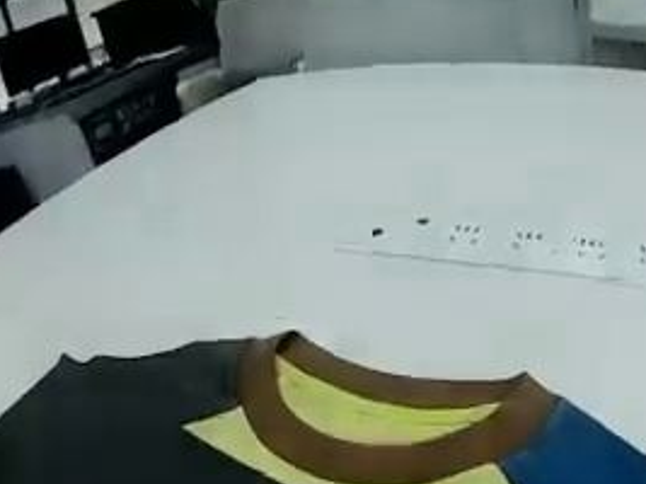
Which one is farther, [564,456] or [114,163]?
[114,163]

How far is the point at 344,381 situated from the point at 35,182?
7.635ft

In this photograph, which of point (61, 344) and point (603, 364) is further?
point (61, 344)

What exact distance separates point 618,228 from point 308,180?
0.270 metres

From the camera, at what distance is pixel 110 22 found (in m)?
3.321

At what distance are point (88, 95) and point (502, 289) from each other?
2.037m

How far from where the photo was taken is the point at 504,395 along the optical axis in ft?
0.676

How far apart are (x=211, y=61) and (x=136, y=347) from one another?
7.610 feet

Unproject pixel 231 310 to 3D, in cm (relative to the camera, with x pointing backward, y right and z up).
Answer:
(-30.6, -5.6, -4.2)

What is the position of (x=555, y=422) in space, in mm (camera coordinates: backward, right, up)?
(-187, 98, -72)

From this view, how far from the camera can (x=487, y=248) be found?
0.314m

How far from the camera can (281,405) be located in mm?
225

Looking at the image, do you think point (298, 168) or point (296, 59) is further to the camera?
point (296, 59)

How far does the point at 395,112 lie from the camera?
0.622m

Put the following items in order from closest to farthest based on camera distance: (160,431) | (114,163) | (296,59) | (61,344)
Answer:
(160,431) → (61,344) → (114,163) → (296,59)

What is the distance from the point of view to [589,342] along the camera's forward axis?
8.89 inches

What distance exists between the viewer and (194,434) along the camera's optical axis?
21.6 centimetres

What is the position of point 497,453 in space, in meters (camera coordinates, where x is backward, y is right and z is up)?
(-0.180, 0.070, -0.081)

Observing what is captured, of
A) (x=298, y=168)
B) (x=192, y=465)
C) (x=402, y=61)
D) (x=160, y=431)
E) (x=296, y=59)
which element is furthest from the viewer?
(x=296, y=59)

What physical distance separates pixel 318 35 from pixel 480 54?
34.0 centimetres

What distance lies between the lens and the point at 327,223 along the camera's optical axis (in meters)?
0.382

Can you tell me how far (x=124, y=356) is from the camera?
284 mm

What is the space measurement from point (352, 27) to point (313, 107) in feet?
1.256
